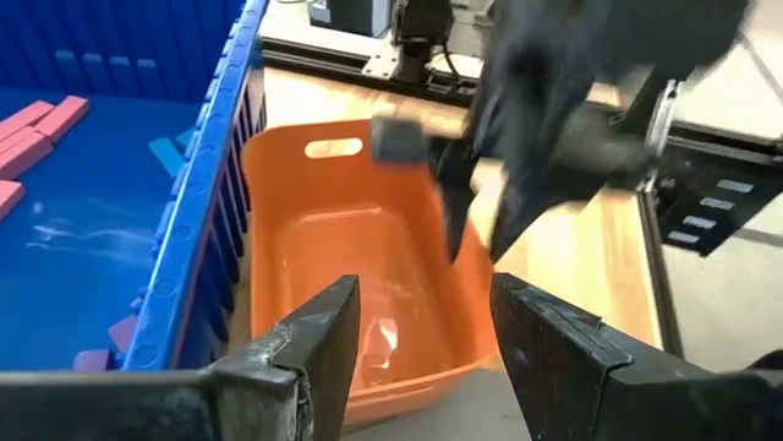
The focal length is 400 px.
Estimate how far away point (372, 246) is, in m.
0.437
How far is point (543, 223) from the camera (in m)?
0.500
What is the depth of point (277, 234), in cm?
43.1
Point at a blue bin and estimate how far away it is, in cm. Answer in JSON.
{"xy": [120, 233], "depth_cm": 42.1}
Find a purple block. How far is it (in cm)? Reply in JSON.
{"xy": [93, 360], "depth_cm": 32.3}
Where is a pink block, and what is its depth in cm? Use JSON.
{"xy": [64, 116], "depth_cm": 48.4}
